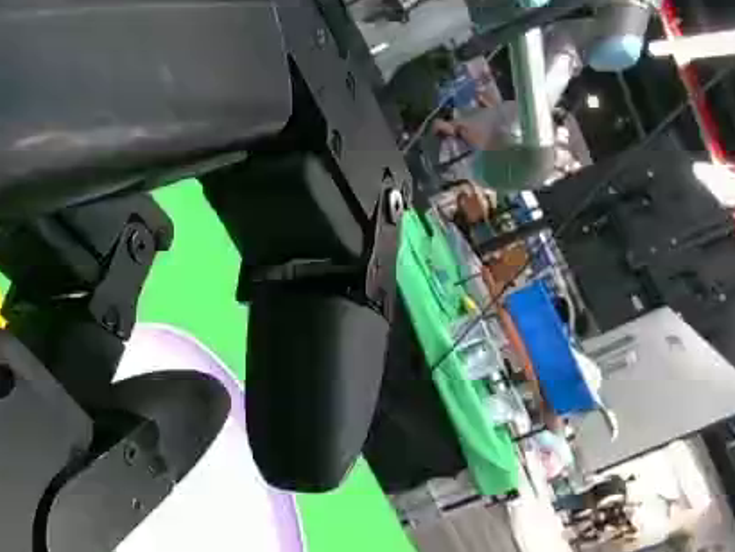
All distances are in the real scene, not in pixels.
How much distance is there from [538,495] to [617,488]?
4.168 meters

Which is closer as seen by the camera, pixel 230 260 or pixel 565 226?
pixel 230 260

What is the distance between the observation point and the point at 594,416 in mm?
1522

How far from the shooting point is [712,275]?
94.91 inches

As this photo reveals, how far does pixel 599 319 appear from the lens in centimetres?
258.7

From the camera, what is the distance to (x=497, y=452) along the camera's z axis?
3.813ft

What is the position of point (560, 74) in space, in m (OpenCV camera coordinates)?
(0.496, -0.524, 1.923)

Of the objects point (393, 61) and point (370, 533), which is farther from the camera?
point (393, 61)

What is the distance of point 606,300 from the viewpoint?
102.00 inches

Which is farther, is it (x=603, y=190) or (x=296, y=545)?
(x=603, y=190)

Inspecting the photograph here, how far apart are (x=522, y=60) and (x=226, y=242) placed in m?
1.225

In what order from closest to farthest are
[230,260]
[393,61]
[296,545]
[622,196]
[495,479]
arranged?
1. [296,545]
2. [230,260]
3. [495,479]
4. [393,61]
5. [622,196]

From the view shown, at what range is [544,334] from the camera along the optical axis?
124.4 cm

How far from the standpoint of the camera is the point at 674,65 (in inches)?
232.22

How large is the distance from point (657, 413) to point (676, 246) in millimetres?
1123

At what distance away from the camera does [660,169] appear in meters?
2.587

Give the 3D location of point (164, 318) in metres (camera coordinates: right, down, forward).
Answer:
(-0.135, 0.028, 0.459)

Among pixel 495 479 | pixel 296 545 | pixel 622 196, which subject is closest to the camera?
pixel 296 545

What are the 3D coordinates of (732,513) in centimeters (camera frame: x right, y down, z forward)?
(273.4, 179.9, 540.9)

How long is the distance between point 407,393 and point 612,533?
493.6cm

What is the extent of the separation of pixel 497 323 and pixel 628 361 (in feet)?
2.043

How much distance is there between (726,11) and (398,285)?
5383 millimetres

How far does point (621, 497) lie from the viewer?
5389 millimetres
